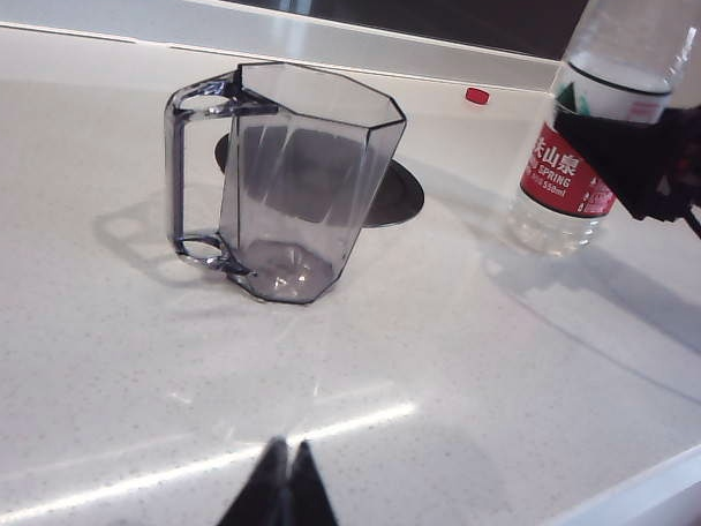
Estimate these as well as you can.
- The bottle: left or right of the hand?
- Right.
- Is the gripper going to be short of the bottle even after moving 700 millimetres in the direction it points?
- No.
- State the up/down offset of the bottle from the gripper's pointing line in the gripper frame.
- 28 millimetres up.
